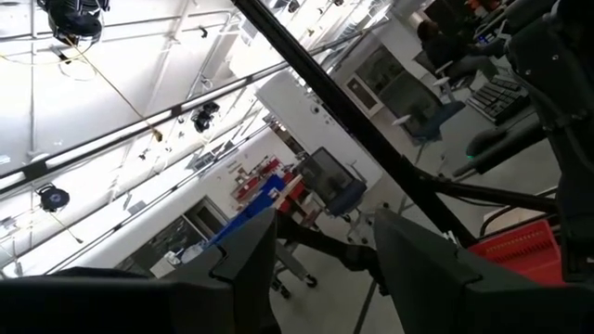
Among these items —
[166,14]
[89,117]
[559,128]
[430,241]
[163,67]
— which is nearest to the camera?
[430,241]

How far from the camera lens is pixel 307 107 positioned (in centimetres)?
407.5

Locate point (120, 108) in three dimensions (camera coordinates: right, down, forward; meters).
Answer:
(-2.061, -0.701, 3.493)

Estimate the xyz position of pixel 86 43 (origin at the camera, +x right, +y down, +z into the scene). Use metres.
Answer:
(-1.690, -1.006, 2.402)

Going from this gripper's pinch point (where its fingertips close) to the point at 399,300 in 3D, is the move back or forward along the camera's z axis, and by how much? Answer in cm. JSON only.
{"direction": "back", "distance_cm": 2.4}

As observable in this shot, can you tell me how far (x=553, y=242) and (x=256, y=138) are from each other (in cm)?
471.1

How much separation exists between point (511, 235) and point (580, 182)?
365mm

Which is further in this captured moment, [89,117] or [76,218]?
[76,218]

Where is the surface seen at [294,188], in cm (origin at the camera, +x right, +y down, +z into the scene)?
(-3.0, 25.8, 380.9)

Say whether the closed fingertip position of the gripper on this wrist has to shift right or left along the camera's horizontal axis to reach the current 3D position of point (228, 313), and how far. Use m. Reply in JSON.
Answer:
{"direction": "left", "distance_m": 0.024}

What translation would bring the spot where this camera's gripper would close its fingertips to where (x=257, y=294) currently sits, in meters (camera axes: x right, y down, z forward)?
(-0.021, 0.015, -0.030)

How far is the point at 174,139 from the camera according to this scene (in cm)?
471.6

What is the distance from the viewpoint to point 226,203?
4870 millimetres

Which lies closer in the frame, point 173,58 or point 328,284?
point 328,284

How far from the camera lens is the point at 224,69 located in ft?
13.62

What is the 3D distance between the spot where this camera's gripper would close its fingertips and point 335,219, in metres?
3.91

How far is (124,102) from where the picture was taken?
3.48m

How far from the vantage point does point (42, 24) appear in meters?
2.18

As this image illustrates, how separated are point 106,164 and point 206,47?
2.04m

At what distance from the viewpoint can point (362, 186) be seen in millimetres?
3322

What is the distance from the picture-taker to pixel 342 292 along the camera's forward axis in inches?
108.57

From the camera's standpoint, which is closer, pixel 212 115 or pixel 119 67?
pixel 119 67

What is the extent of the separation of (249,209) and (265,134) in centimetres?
198.0

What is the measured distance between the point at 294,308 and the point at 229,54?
3.21 metres

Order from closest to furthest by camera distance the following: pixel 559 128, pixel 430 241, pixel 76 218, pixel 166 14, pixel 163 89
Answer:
pixel 430 241, pixel 559 128, pixel 166 14, pixel 163 89, pixel 76 218

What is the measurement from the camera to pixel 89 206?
4.38 meters

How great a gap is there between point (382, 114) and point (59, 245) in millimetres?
4992
